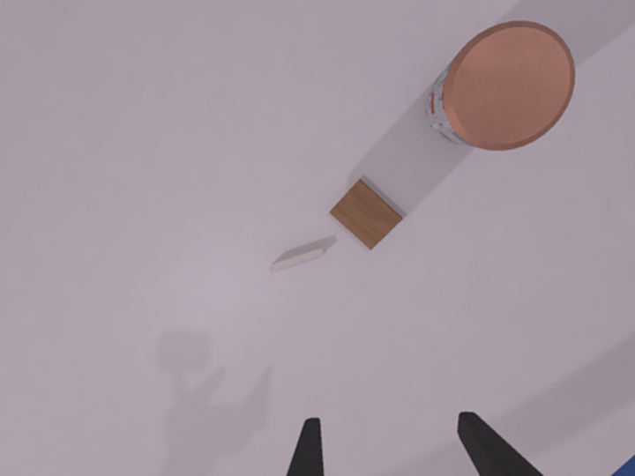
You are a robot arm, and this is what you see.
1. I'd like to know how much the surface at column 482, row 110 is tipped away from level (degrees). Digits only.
0
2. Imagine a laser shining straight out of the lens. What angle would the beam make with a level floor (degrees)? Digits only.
70
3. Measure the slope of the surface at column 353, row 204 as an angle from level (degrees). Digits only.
0
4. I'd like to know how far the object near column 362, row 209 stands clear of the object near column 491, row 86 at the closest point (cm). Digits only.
7.4
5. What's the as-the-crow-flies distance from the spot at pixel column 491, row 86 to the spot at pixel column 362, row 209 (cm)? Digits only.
16.7
